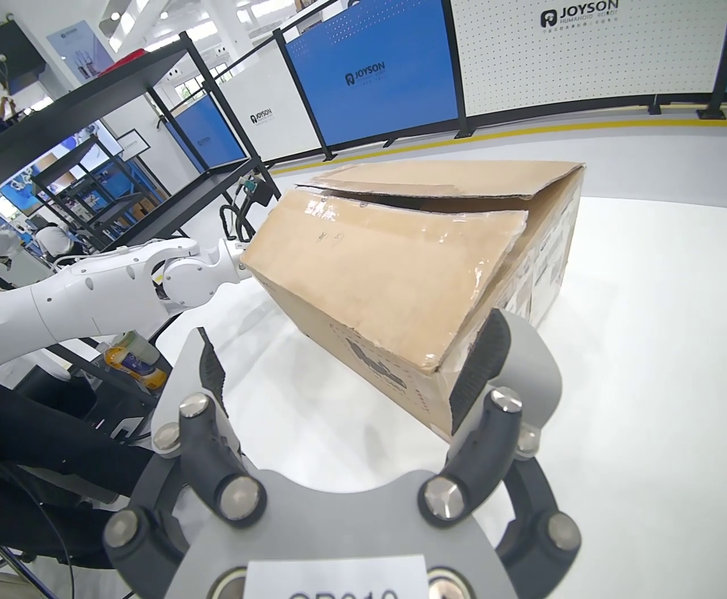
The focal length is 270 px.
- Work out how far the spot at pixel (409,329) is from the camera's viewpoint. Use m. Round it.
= 0.18
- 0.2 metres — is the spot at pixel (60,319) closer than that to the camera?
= No
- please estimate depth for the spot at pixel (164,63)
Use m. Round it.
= 0.69
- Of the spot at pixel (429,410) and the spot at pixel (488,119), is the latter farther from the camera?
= Yes
